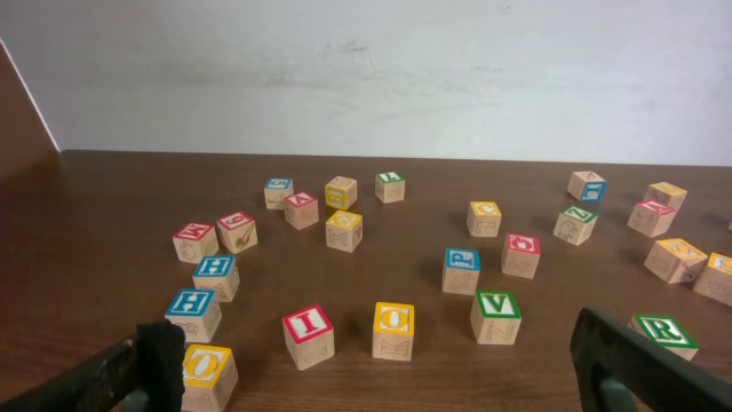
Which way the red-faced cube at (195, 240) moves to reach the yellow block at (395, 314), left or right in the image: right.
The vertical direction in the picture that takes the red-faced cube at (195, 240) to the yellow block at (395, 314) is down.
